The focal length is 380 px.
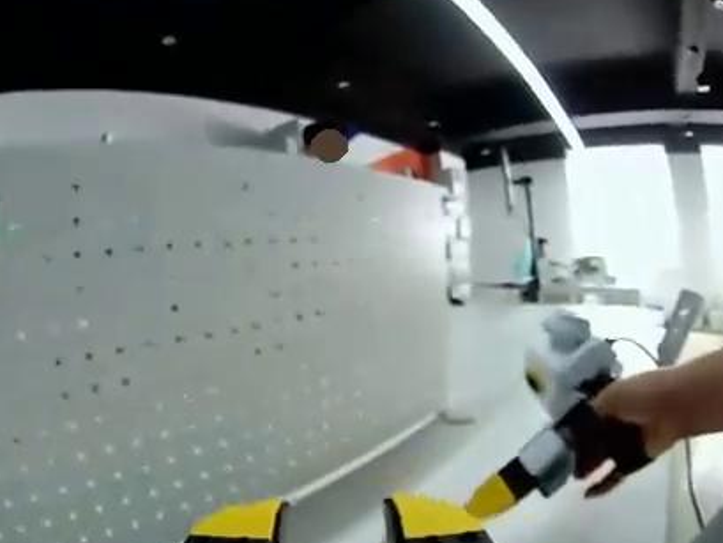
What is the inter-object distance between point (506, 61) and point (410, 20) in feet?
3.908

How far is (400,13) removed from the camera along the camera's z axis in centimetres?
226.8

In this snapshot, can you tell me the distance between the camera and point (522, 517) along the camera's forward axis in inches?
11.45

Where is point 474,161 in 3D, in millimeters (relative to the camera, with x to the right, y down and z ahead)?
(1728, -1700, 5409)

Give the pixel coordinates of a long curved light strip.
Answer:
(476, 11)

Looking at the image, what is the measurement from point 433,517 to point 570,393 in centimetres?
22.9

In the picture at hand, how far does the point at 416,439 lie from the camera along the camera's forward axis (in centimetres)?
49.5

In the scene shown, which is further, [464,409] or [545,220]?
[545,220]

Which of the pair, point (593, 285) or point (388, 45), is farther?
point (593, 285)

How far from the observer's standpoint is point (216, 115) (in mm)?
2743

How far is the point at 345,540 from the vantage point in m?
0.284

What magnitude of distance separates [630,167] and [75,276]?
5740mm

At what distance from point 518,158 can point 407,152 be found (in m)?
1.869

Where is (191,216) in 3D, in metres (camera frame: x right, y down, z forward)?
(-0.141, -0.049, 0.291)

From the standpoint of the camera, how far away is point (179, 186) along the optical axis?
0.283 m

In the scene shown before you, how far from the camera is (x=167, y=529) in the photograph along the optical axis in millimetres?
244

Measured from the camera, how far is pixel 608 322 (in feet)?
4.063

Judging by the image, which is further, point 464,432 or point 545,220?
point 545,220
